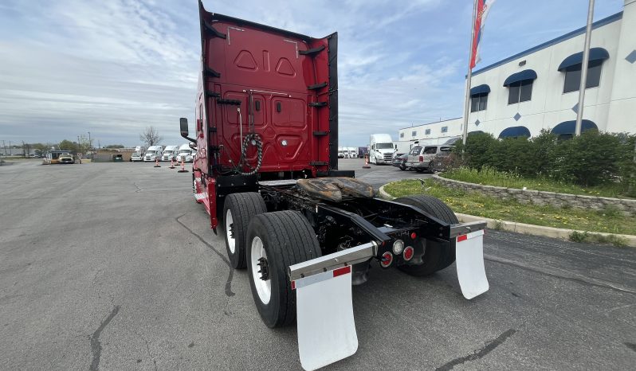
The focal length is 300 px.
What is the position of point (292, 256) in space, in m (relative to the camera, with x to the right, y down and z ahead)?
(-0.21, 0.58, 2.45)

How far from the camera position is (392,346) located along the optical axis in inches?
93.2

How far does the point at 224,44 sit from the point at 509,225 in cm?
596

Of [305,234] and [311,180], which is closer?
[305,234]

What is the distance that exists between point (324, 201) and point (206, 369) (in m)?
1.93

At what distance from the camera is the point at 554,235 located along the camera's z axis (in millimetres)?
5027

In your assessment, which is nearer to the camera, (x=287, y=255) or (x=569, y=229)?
(x=287, y=255)

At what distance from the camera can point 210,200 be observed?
4.71m

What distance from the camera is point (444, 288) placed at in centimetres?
330

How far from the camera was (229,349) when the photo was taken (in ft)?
7.72

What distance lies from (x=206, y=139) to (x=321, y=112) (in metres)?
2.22

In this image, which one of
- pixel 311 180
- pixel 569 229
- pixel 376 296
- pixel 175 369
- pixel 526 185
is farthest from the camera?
pixel 526 185

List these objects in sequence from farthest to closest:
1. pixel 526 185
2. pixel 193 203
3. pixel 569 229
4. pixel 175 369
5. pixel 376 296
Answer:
pixel 193 203, pixel 526 185, pixel 569 229, pixel 376 296, pixel 175 369

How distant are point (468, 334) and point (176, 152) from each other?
142 ft

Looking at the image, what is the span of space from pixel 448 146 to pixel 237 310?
61.0ft

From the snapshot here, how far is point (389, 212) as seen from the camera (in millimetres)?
3508

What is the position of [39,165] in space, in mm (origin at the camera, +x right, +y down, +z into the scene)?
(-29537, -2155, 31625)

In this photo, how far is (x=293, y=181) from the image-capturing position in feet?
16.4

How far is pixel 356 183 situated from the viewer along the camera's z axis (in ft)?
12.6

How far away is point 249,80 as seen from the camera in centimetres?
524

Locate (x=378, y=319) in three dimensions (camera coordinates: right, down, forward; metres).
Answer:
(0.55, 1.23, 2.72)

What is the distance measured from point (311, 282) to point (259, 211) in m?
2.08

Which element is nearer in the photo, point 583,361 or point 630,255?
point 583,361
